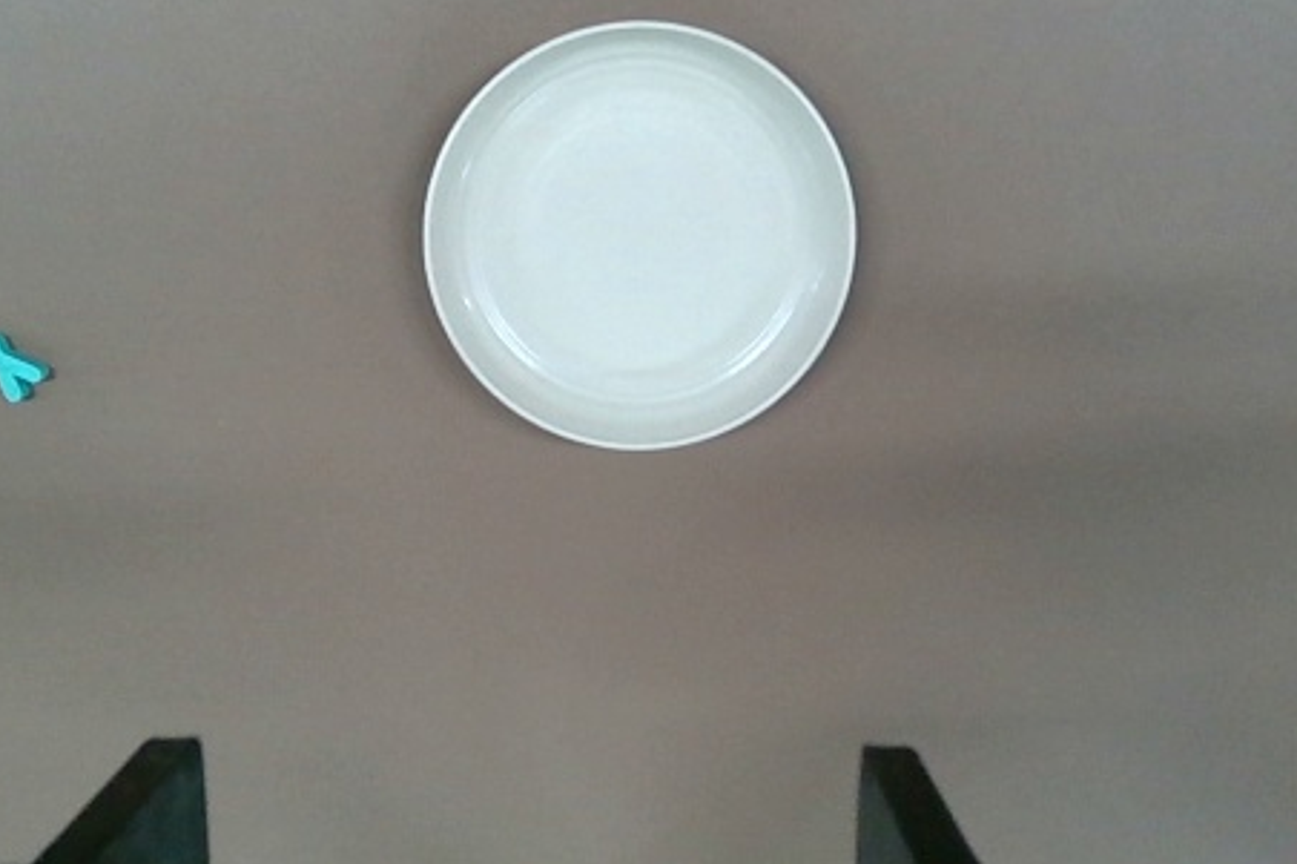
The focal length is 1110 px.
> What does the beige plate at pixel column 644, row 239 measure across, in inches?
7.8
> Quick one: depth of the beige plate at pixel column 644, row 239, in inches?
20.8
